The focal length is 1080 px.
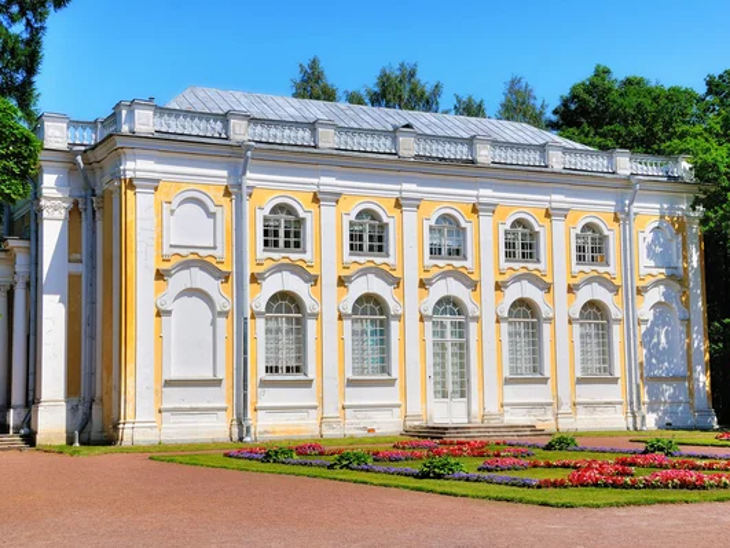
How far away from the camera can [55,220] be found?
30.6 metres

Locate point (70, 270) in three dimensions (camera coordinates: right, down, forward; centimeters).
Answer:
(-834, -10, 3068)

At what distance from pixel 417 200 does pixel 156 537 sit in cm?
2241

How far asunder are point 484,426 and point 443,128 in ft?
37.4

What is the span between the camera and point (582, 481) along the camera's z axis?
15.2 m

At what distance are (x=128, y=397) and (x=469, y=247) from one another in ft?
37.5

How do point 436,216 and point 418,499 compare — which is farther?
point 436,216

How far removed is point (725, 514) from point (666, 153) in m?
30.6

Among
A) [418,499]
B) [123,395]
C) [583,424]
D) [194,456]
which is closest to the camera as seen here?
[418,499]

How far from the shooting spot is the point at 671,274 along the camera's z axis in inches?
1418

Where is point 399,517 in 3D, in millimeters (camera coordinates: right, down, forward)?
(398, 2812, 12488)

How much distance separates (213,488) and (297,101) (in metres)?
21.9

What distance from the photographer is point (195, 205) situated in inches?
1180

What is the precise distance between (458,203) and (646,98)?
1535 centimetres

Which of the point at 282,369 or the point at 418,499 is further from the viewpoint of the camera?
the point at 282,369

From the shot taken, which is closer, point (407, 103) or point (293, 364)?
point (293, 364)

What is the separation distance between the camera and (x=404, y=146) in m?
32.8

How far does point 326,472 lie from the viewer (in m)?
18.1

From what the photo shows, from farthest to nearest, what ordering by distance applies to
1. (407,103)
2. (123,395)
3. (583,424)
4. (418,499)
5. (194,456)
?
(407,103) → (583,424) → (123,395) → (194,456) → (418,499)

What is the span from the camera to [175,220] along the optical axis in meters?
29.7

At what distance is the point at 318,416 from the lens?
30.6 m

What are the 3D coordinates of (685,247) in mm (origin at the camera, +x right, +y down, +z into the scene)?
(10857, -909, 36389)

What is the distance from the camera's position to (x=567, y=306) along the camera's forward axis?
3432 centimetres
